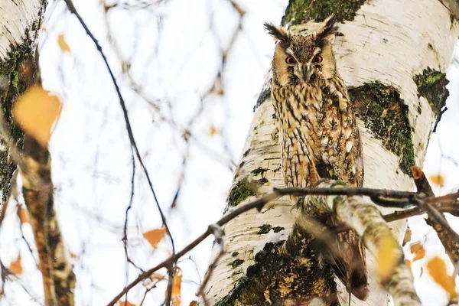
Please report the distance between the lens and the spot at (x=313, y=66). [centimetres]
102.1

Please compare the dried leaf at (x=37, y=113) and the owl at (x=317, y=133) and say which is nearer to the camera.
dried leaf

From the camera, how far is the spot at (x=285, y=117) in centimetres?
99.8

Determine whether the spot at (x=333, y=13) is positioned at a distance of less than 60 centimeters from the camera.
No.

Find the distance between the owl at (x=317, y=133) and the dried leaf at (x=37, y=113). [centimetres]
33.9

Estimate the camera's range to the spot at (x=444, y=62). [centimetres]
100.3

